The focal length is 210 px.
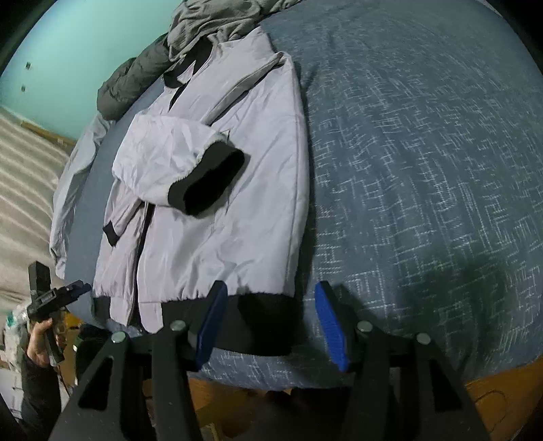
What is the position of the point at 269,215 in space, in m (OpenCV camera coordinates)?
(0.000, -0.012, 0.167)

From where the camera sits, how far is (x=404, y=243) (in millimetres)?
121

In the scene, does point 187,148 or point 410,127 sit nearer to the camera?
point 410,127

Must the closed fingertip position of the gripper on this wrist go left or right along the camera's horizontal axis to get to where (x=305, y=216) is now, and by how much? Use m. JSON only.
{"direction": "right", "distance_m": 0.026}

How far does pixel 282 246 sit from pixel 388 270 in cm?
7.6

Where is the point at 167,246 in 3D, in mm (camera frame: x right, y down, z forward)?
(-124, 19, 229)

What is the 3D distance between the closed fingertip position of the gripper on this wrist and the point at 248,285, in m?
0.023

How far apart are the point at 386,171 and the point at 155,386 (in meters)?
0.187

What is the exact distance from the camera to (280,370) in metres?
0.142

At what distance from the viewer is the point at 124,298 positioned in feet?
0.809

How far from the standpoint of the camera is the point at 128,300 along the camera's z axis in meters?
0.240

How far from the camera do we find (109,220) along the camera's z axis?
1.264ft

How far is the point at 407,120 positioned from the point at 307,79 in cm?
16.3

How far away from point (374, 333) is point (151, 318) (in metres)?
0.242

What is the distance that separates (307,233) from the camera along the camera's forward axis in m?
0.164

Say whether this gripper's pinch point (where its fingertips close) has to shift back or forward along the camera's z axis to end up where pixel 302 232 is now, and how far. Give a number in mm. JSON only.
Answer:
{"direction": "forward", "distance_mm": 24}

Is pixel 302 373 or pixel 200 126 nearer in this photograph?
pixel 302 373

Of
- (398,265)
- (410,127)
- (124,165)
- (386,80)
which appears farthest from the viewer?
(124,165)

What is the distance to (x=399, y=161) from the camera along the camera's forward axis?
13.8cm

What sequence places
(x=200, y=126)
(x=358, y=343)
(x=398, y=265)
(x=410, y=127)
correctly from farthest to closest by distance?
(x=200, y=126), (x=410, y=127), (x=398, y=265), (x=358, y=343)

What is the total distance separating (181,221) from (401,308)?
23.3 cm

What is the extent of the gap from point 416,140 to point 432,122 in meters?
0.032

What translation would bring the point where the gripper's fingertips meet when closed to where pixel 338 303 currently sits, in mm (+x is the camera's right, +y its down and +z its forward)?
(33, -1, -36)

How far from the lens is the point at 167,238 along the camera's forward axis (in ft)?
0.767

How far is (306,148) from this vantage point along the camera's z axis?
0.609ft

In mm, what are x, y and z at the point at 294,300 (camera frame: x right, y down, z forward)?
(18, 53, 151)

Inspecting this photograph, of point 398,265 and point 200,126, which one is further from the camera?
point 200,126
